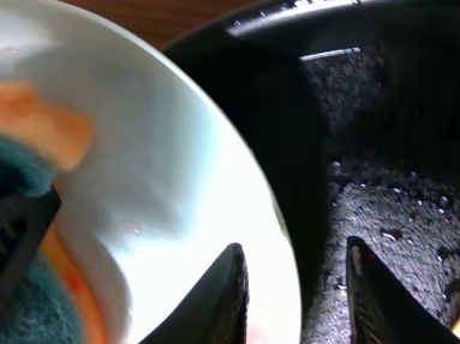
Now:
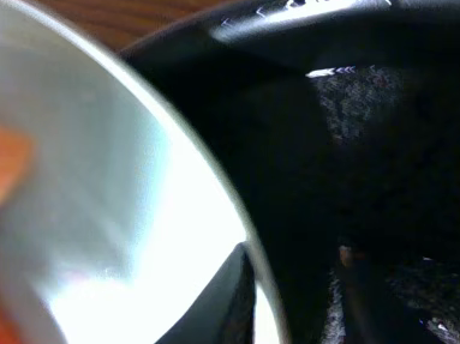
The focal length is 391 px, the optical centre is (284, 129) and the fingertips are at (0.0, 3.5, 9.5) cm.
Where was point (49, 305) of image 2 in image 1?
[111, 252]
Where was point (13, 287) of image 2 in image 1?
[80, 238]
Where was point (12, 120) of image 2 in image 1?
[75, 110]
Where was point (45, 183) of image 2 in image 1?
[102, 155]
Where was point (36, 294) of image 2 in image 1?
[100, 243]
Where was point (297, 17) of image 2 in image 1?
[290, 16]
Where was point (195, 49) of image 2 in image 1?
[215, 46]
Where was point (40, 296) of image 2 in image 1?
[103, 245]
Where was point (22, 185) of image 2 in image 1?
[88, 154]
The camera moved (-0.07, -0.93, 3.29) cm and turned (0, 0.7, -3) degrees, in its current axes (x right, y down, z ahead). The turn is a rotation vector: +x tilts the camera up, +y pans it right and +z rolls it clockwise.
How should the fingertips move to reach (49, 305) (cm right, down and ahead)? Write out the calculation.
Match in image 1: (111, 252)
Lens distortion: small
Without the rotation = (111, 252) rotated by (0, -0.7, 3) degrees = (99, 243)
Disparity in y = 243 − 305 = -62 px
Pixels from centre = 243 − 129 = 114 px
Depth = (focal length × move down − pixels from centre × move ahead) / disparity = (391 × (-0.93) − 114 × 3.29) / (-62) = (-363.63 − 375.06) / (-62) = -738.69 / (-62) = 11.9 cm
Right of the camera = (x − centre x) × depth / focal length = (49 − 284) × 11.9 / 391 = -7.2 cm
Down from the camera = (y − centre y) × depth / focal length = (305 − 129) × 11.9 / 391 = 5.4 cm
Offset = (right, down, depth) − fingertips = (-7.2, 5.4, 11.9) − (0.0, 3.5, 9.5) = (-7.2, 1.9, 2.4) cm
If I closed now, would that point be between the fingertips? no
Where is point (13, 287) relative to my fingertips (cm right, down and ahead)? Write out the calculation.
Match in image 1: (80, 238)
Lens distortion: small
Without the rotation = (80, 238) rotated by (0, -0.7, 3) degrees = (68, 228)
Disparity in y = 228 − 287 = -59 px
Pixels from centre = 228 − 129 = 99 px
Depth = (focal length × move down − pixels from centre × move ahead) / disparity = (391 × (-0.93) − 99 × 3.29) / (-59) = (-363.63 − 325.71) / (-59) = -689.34 / (-59) = 11.7 cm
Right of the camera = (x − centre x) × depth / focal length = (13 − 284) × 11.7 / 391 = -8.1 cm
Down from the camera = (y − centre y) × depth / focal length = (287 − 129) × 11.7 / 391 = 4.7 cm
Offset = (right, down, depth) − fingertips = (-8.1, 4.7, 11.7) − (0.0, 3.5, 9.5) = (-8.1, 1.2, 2.2) cm
If I closed now, would that point be between the fingertips? no
